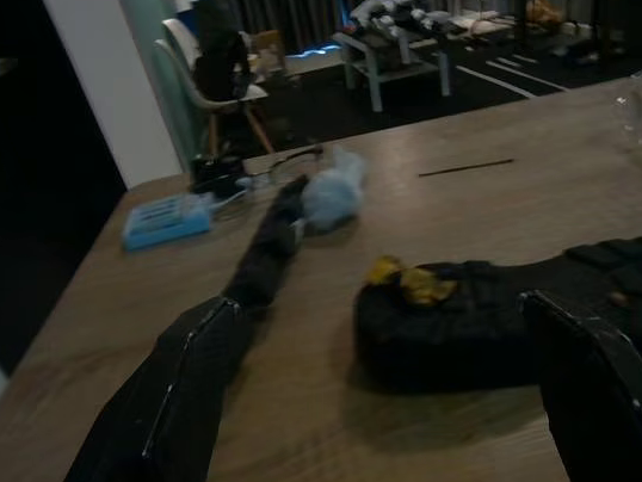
Prompt: Camera-to-surface at [326, 264] range?
Response: ~0.364 m

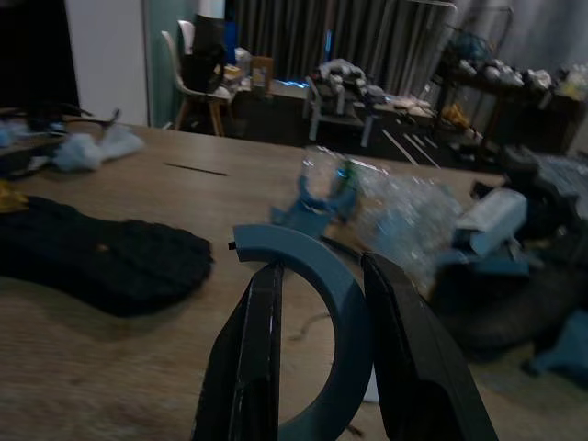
Prompt: Camera-to-surface at [548, 209] range?
Response: ~0.322 m

